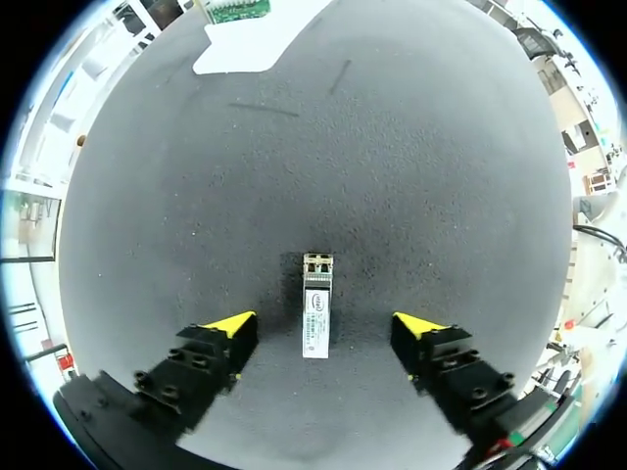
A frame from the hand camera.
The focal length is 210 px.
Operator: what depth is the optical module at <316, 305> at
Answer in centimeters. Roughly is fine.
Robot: The camera is 10 centimeters from the optical module at <316, 305>.
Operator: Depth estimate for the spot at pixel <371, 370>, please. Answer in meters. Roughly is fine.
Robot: 0.10 meters or so.
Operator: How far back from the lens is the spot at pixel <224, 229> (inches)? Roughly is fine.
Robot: That's 4 inches.
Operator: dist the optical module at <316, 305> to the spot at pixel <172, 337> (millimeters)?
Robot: About 106 millimeters.
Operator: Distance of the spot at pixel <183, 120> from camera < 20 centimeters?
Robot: yes
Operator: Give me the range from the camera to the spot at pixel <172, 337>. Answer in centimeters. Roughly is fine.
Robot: About 10 centimeters.
